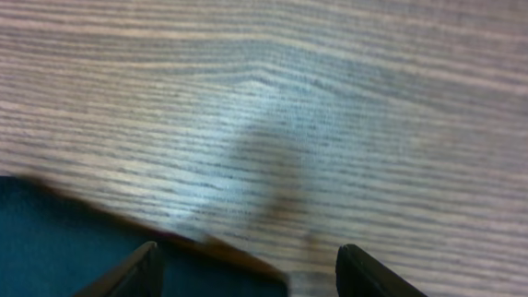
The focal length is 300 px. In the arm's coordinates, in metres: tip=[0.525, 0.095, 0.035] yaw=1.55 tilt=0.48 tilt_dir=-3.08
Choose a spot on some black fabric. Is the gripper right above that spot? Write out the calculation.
Black fabric: pixel (40, 244)
Where the gripper would land: (252, 231)
Error right in the picture ≈ -0.093 m
Error up in the picture ≈ -0.006 m
Picture right, in the arm's axes = (cos(yaw), sin(yaw)) = (cos(1.55), sin(1.55)) = (0.021, 1.000)
Picture up, in the arm's axes = (-sin(yaw), cos(yaw)) = (-1.000, 0.021)
Move = error right × picture right + error up × picture up = -0.093 × (0.021, 1.000) + (-0.006) × (-1.000, 0.021) = (0.004, -0.093) m
New position = tip + move = (0.525, 0.095) + (0.004, -0.093) = (0.529, 0.002) m
Distance to move = √(0.004² + (-0.093)²) = 0.093 m
Lined up (within 0.02 m)? 0.093 ≥ 0.02, so no
